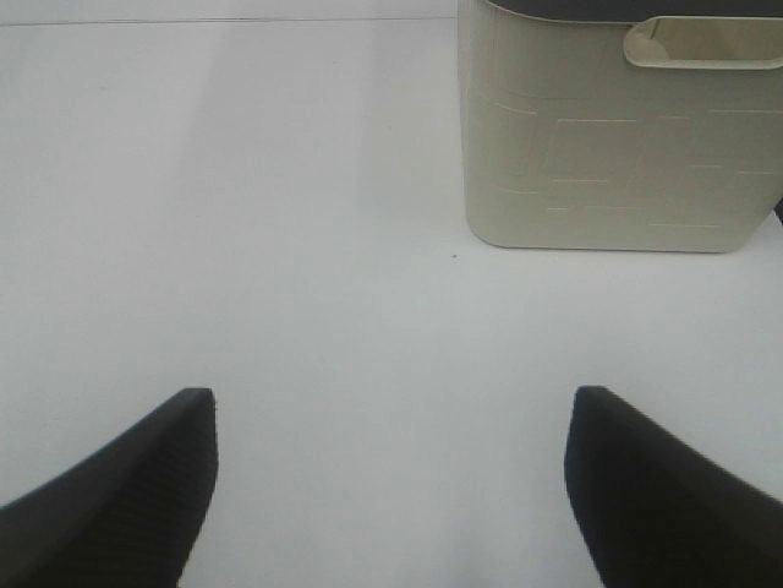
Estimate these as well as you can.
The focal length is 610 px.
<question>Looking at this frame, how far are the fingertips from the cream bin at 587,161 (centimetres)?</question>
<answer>roughly 31.3 centimeters</answer>
